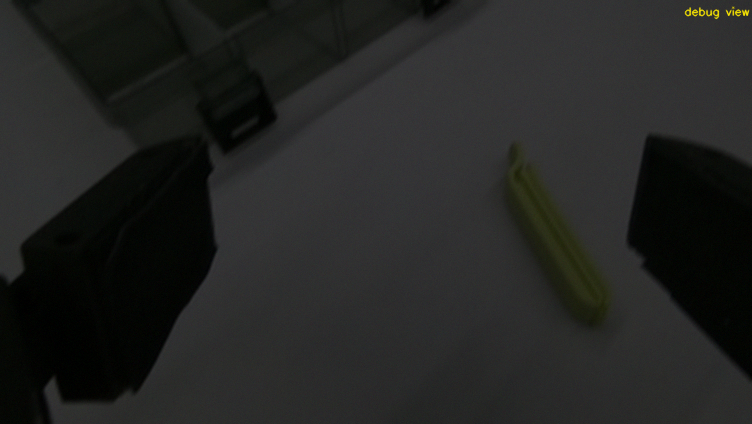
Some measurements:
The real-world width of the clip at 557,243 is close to 1.4 centimeters.
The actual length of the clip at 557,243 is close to 5.6 centimeters.
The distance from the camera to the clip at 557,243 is 15.6 centimeters.
